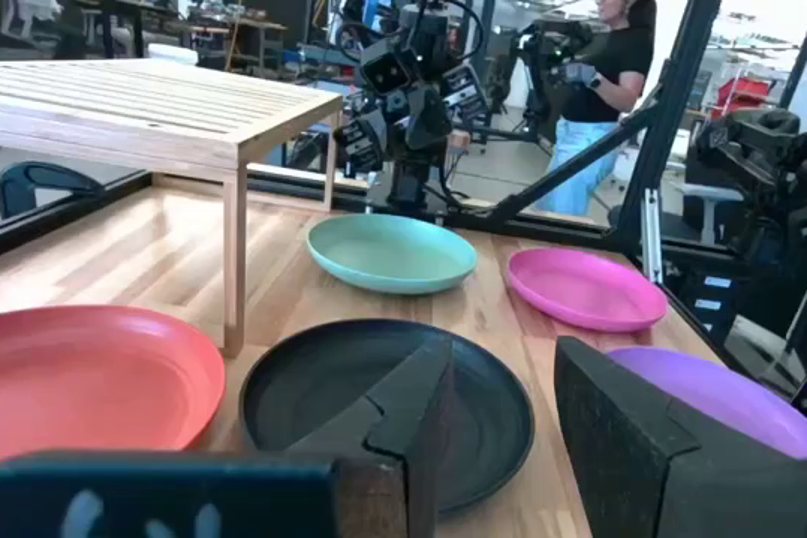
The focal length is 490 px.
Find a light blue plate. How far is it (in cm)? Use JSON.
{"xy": [397, 255], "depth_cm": 61.6}
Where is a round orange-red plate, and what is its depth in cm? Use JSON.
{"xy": [105, 375], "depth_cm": 32.6}
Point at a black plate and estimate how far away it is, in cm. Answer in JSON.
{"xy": [315, 373], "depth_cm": 36.8}
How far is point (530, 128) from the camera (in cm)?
218.5
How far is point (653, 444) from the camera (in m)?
0.063
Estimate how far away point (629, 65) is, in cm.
208.1
